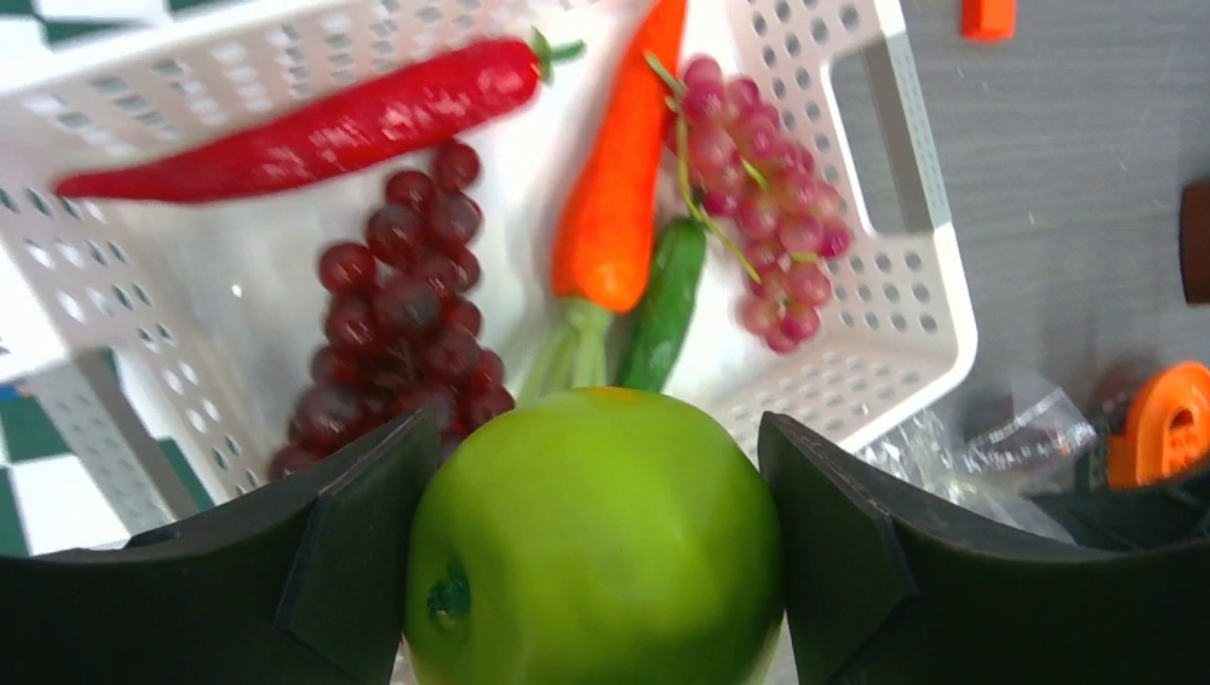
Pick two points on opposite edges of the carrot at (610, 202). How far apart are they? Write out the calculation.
Real span ~ 3.4 cm
Edge pixels: (571, 194), (652, 211)
Apparent span = sqrt((652 - 571)**2 + (211 - 194)**2) = 83 px
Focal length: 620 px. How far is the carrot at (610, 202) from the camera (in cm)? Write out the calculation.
Distance = focal length * real span / apparent span = 620 * 3.4 / 83 = 25.4 cm
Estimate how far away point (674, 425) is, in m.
0.113
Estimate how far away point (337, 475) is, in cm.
9.9
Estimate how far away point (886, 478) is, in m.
0.099
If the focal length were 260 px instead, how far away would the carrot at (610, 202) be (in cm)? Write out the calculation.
Distance = focal length * real span / apparent span = 260 * 3.4 / 83 = 10.7 cm
